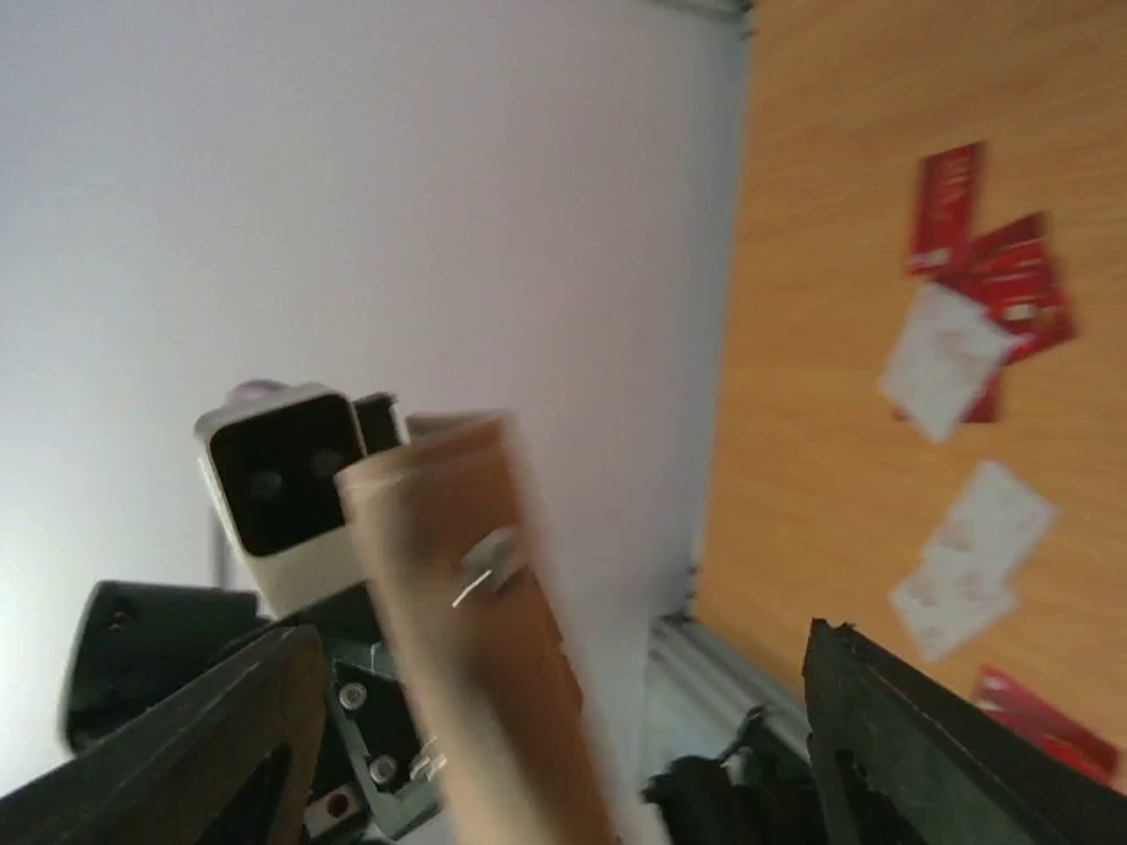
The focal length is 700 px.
<question>What is the true length of the red VIP card at pixel 948,175, not its size in pixels (millimetres)? Answer in JSON.</question>
<answer>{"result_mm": 82}</answer>
<question>Estimate the camera's range to the red VIP card at pixel 948,175. [millimetres] Answer in JSON.</question>
<answer>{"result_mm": 472}</answer>
